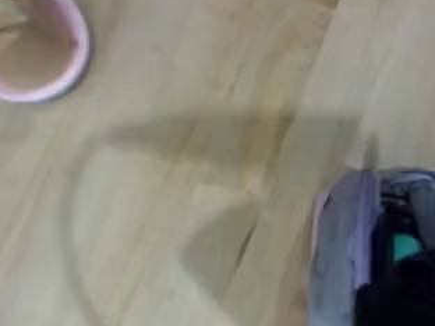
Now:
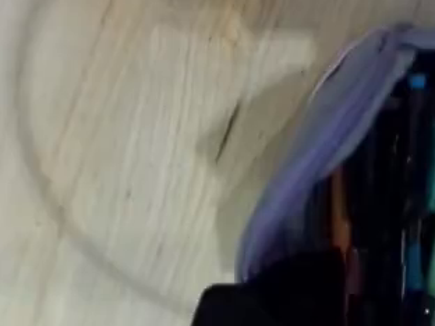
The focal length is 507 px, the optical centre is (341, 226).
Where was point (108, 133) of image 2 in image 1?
[162, 253]
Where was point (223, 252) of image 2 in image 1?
out of view
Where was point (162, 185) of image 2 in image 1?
[197, 289]
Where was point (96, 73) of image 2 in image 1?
[158, 214]
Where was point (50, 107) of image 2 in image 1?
[124, 238]
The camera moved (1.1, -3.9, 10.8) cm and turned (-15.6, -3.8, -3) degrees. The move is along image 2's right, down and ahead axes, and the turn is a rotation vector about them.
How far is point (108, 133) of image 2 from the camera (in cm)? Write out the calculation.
Match in image 1: (162, 253)
Lens distortion: small
Without the rotation = (162, 253) rotated by (15.6, 3.8, 3) degrees = (198, 105)
Parallax in x = 198 - 108 = 90 px
Pixels from centre = 198 - 341 = -143 px
Depth = (focal length * move right - pixels from centre * move ahead) / parallax = (507 * 1.1 - (-143) * 10.8) / 90 = (557.7 - (-1544.4)) / 90 = 2102.1 / 90 = 23.4 cm
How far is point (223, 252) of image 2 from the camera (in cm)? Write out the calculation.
Match in image 1: out of view, so can't triangulate
Estimated depth ~ 25.9 cm
